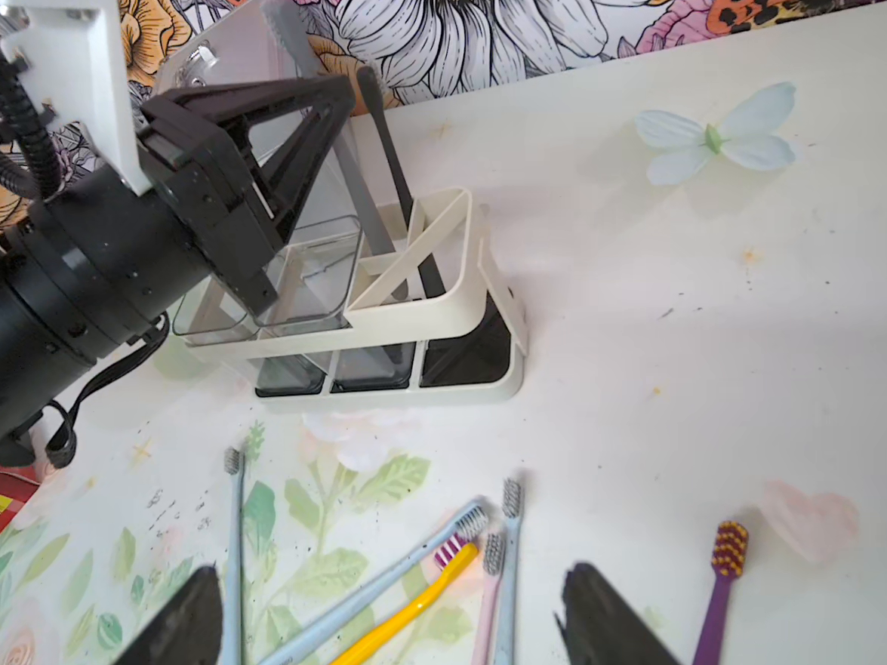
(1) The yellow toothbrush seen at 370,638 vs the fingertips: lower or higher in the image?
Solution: Lower.
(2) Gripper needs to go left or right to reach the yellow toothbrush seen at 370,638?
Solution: Left.
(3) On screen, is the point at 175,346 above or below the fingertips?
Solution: Above.
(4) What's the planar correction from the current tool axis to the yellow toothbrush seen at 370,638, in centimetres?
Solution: Left: 1.4 centimetres / down: 21.2 centimetres.
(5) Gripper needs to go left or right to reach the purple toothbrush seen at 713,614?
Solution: Right.
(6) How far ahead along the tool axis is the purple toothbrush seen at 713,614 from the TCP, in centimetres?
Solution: 8.9 centimetres.
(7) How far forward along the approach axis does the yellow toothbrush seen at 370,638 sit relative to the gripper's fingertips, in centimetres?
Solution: 11.9 centimetres.
